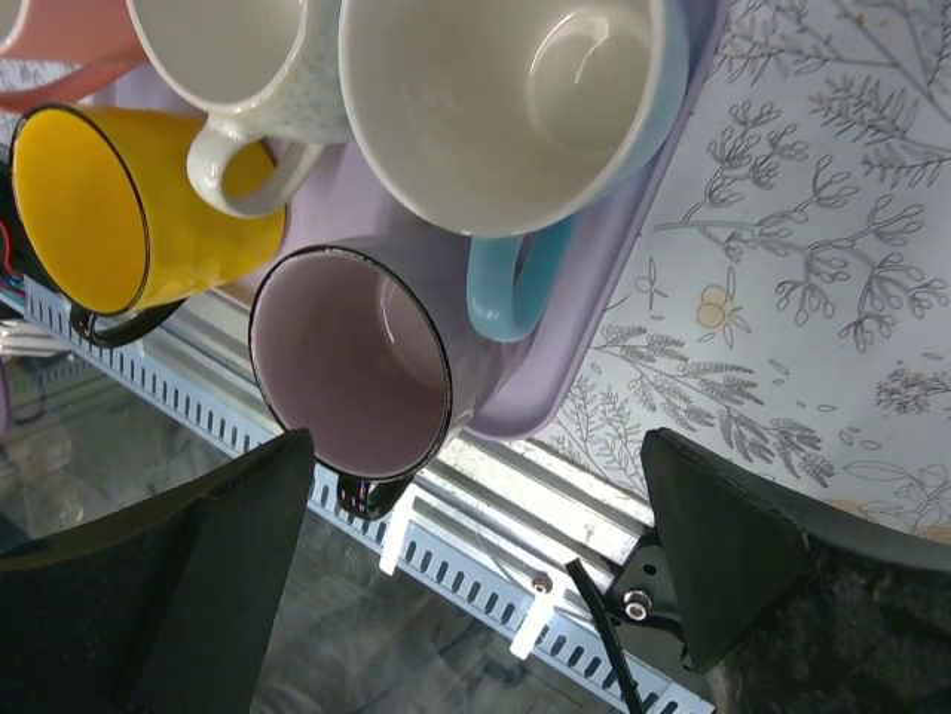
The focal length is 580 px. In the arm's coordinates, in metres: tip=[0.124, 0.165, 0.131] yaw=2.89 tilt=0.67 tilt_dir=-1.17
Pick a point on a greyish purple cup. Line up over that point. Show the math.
Greyish purple cup: at (372, 357)
Where the gripper would land: (600, 321)
Gap right in the picture ≈ -0.097 m
Gap up in the picture ≈ -0.022 m
Picture right, in the arm's axes = (cos(yaw), sin(yaw)) = (cos(2.89), sin(2.89)) = (-0.969, 0.249)
Picture up, in the arm's axes = (-sin(yaw), cos(yaw)) = (-0.249, -0.969)
Move = gap right · picture right + gap up · picture up = -0.097 · (-0.969, 0.249) + (-0.022) · (-0.249, -0.969) = (0.099, -0.003) m
Goal = tip + move = (0.124, 0.165) + (0.099, -0.003) = (0.223, 0.162) m
Distance to move = √(0.099² + (-0.003)²) = 0.099 m
Lined up before moving (within 0.02 m)? 0.099 ≥ 0.02, so no
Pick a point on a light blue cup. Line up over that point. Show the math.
Light blue cup: at (500, 115)
Where the gripper would land: (600, 321)
Gap right in the picture ≈ -0.033 m
Gap up in the picture ≈ 0.080 m
Picture right, in the arm's axes = (cos(yaw), sin(yaw)) = (cos(2.89), sin(2.89)) = (-0.969, 0.249)
Picture up, in the arm's axes = (-sin(yaw), cos(yaw)) = (-0.249, -0.969)
Move = gap right · picture right + gap up · picture up = -0.033 · (-0.969, 0.249) + 0.080 · (-0.249, -0.969) = (0.012, -0.086) m
Goal = tip + move = (0.124, 0.165) + (0.012, -0.086) = (0.136, 0.079) m
Distance to move = √(0.012² + (-0.086)²) = 0.087 m
Lined up before moving (within 0.02 m)? 0.087 ≥ 0.02, so no
